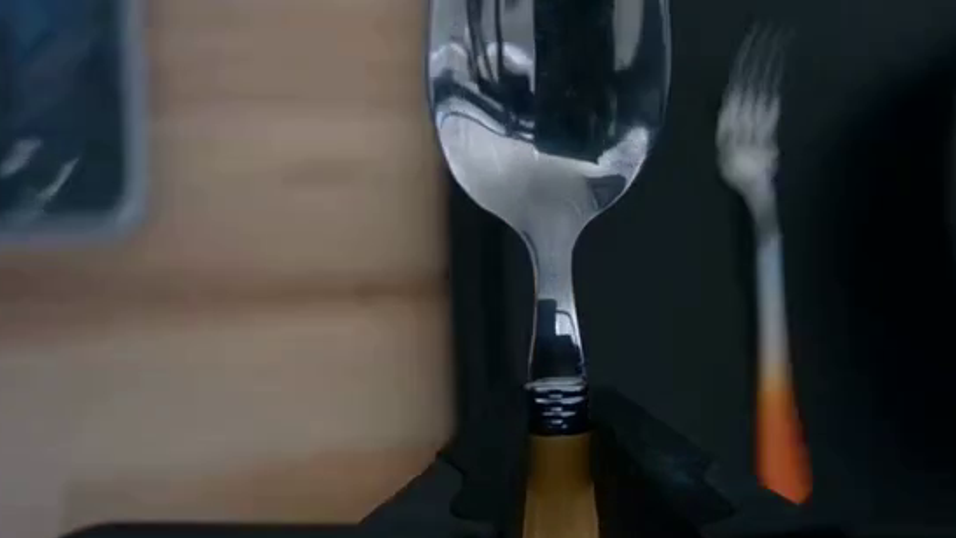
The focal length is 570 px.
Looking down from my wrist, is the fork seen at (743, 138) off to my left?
no

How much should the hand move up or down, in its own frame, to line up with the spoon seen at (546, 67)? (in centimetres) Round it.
6 cm up

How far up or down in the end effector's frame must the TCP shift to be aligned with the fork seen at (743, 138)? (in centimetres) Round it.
5 cm up

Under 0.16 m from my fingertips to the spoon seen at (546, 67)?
yes

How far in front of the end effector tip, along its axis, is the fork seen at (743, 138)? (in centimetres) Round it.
15 cm

